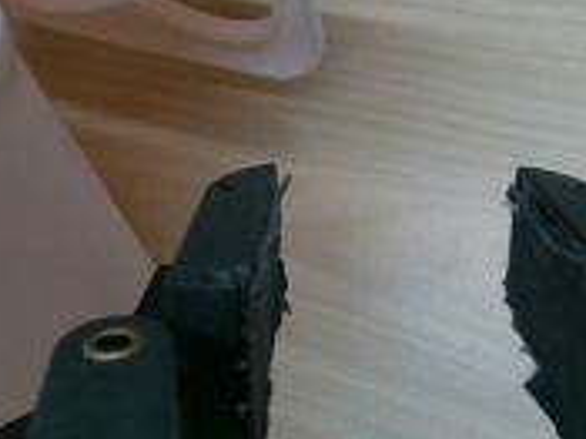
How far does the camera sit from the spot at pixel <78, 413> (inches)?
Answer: Somewhere near 2.5 in.
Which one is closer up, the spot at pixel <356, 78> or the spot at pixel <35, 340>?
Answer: Going with the spot at pixel <35, 340>.
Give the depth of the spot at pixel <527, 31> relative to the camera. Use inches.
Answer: It's about 10.3 in away.
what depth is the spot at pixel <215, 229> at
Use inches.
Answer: It's about 3.4 in away.
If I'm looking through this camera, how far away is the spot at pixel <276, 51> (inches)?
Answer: Looks like 9.6 in.
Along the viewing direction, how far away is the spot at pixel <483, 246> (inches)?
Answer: Depth: 8.6 in.
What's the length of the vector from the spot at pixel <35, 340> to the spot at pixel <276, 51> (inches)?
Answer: roughly 5.4 in
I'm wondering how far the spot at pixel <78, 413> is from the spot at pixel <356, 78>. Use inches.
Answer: 8.6 in
